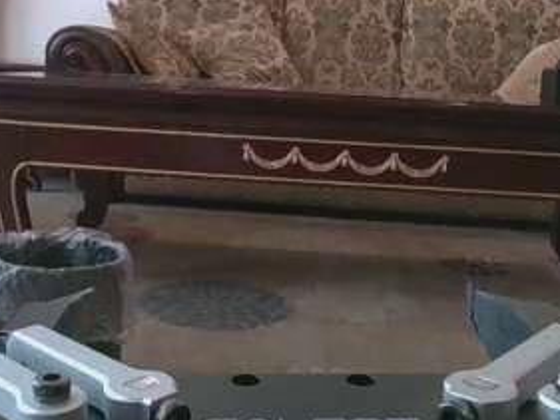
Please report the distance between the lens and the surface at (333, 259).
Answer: I'd estimate 92.4 inches.
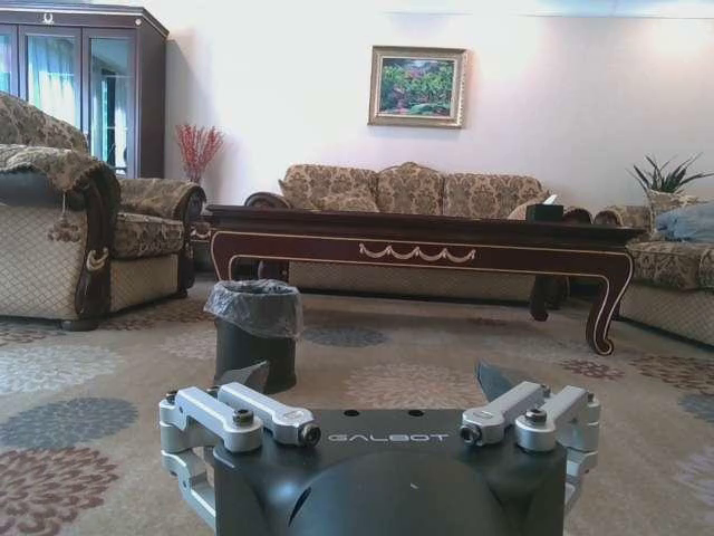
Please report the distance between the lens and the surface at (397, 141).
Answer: I'd estimate 146.2 inches.
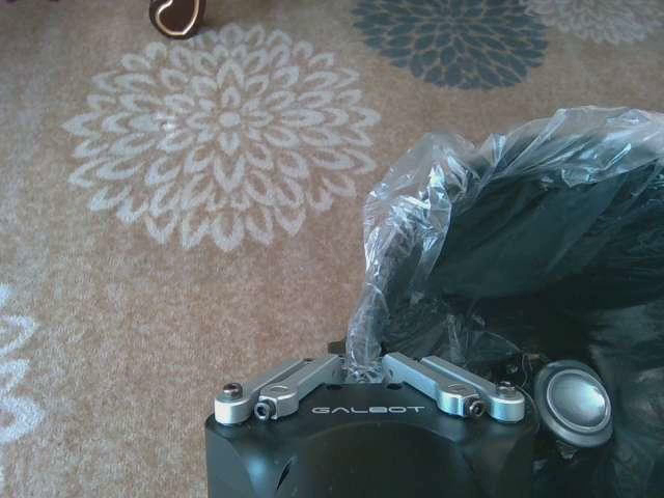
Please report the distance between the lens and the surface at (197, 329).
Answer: I'd estimate 18.2 inches.
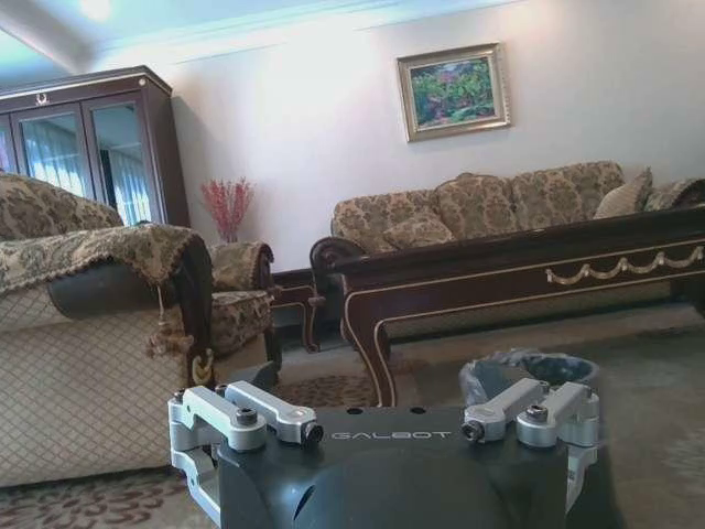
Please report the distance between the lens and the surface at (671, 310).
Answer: I'd estimate 88.2 inches.
